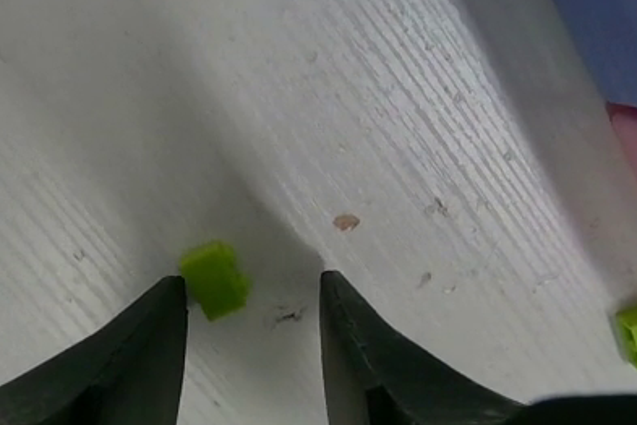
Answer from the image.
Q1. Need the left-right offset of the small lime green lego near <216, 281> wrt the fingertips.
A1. Left 9 millimetres

